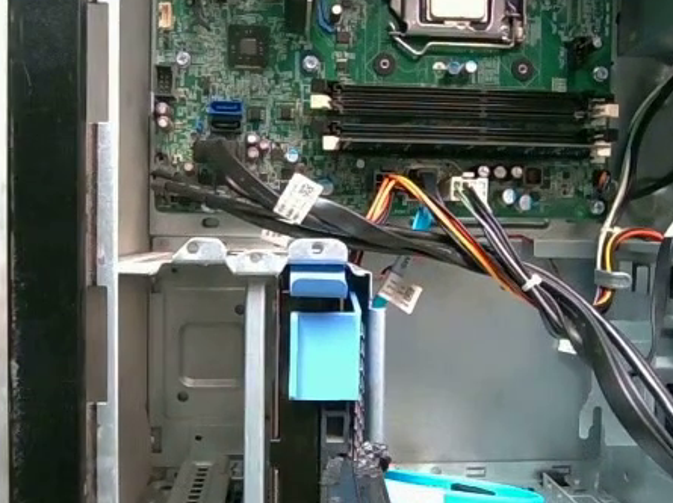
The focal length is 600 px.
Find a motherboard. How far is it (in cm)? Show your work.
Location: (357, 30)
Edge pixels: (153, 52), (611, 52)
Apparent size = 611 - 153 = 458 px
Actual size ≈ 24.5 cm
Depth = focal length · actual size / apparent size = 600 · 24.5 / 458 = 32.1 cm
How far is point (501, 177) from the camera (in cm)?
31.2
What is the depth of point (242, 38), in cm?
30.8
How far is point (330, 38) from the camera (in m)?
0.31
